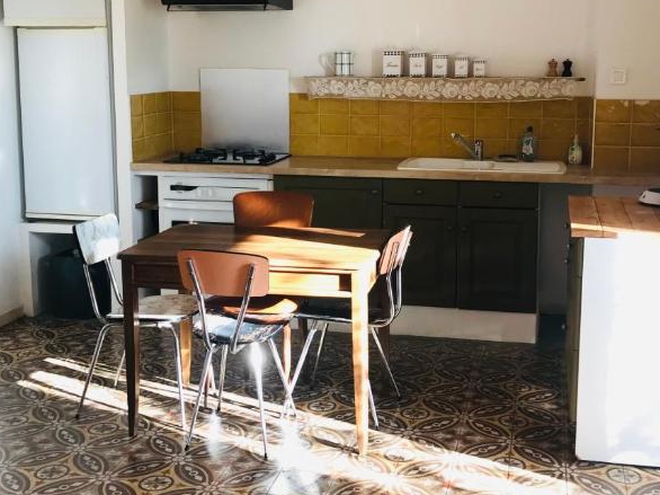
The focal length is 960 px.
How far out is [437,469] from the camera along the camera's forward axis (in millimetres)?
3838

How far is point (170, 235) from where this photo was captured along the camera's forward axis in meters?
4.46

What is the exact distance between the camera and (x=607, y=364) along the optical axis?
3805mm

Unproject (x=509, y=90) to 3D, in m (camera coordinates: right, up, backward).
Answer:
(1.09, 0.95, -5.74)

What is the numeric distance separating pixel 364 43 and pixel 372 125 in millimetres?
523

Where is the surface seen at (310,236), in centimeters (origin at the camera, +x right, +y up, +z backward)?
(-9, 5, -435)

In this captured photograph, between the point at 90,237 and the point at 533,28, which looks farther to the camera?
the point at 533,28

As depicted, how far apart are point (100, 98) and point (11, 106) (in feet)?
1.89

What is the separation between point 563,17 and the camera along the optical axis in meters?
5.69

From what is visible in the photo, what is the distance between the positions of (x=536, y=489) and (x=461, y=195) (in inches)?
82.7

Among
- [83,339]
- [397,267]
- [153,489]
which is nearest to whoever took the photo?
[153,489]

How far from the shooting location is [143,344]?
5.51 metres

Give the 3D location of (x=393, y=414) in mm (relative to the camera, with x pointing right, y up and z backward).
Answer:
(292, -762, -4412)

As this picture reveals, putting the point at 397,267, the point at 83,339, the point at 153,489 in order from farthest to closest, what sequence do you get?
the point at 83,339
the point at 397,267
the point at 153,489

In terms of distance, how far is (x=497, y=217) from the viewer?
536cm

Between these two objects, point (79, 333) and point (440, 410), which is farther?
point (79, 333)

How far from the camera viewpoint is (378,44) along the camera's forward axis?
596cm

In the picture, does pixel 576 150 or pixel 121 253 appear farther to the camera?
pixel 576 150

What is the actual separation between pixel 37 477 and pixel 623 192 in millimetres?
3399

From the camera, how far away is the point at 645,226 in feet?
12.6

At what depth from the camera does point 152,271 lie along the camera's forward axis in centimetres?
401

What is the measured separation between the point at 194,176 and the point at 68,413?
1.84m

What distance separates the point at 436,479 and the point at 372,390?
1021mm
